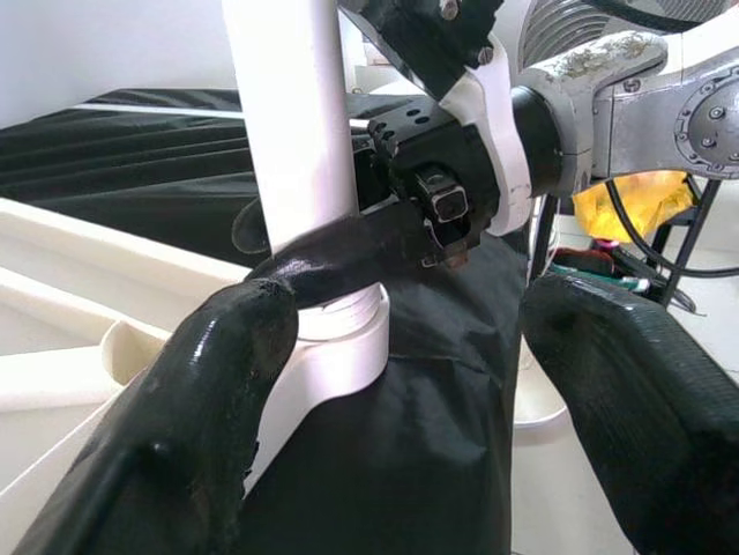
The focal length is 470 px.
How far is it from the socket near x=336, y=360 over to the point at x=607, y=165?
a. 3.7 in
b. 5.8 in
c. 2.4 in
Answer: b.
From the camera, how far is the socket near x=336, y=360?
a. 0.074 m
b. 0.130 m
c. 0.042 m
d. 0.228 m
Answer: d.
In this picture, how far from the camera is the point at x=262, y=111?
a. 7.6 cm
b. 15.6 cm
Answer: b.
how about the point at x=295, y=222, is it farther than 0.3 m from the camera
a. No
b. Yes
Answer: a.
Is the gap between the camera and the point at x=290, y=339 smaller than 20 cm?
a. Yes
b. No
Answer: a.
